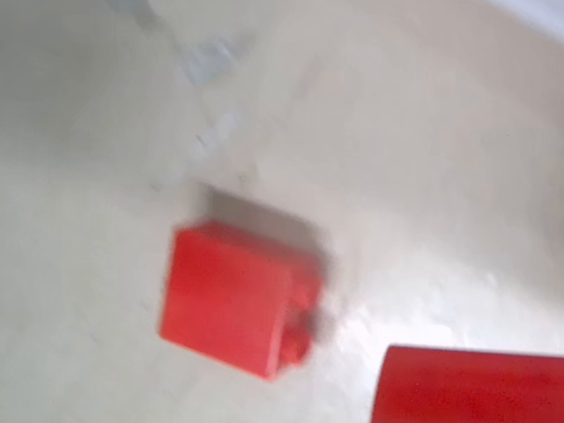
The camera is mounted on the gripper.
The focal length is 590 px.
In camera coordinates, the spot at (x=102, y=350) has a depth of 0.23 m.
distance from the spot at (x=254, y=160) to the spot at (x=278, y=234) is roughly 0.02 m
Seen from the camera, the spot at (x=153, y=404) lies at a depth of 0.22 m.
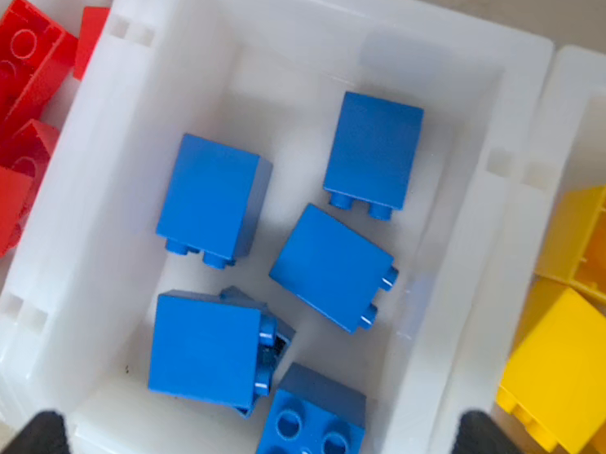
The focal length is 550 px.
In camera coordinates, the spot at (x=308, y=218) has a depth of 0.22 m.
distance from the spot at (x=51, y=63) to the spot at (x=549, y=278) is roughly 0.21 m
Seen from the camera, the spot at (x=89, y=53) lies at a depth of 0.23 m.
